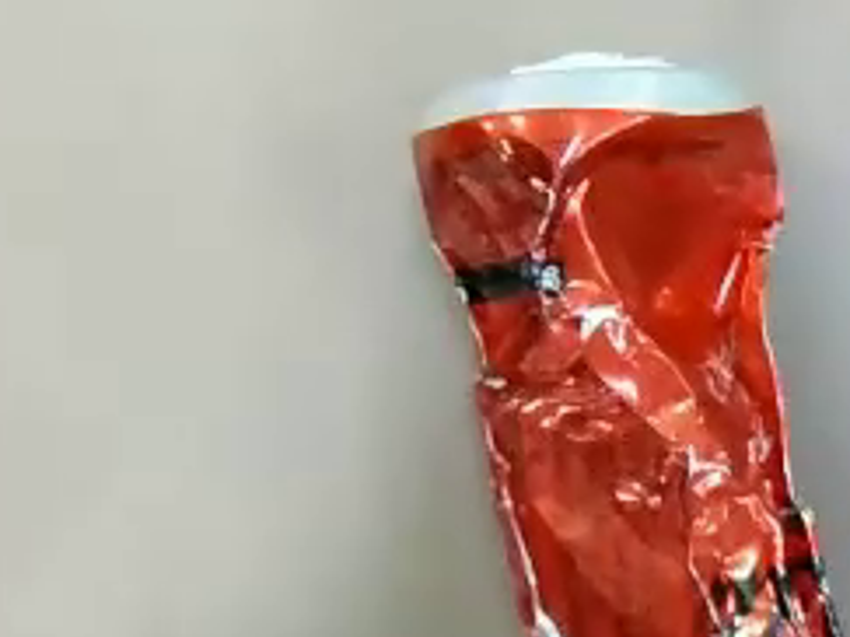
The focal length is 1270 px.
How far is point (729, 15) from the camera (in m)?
0.205
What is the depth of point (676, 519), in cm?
17.7
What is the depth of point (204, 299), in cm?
21.5
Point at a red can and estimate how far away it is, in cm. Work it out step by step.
Position in the image: (638, 495)
Edges: (499, 511), (789, 460)
Apparent size = sqrt((789 - 499)^2 + (511 - 460)^2) = 294 px
Real size ≈ 4.3 cm
Distance = focal length * real size / apparent size = 1270 * 4.3 / 294 = 18.6 cm
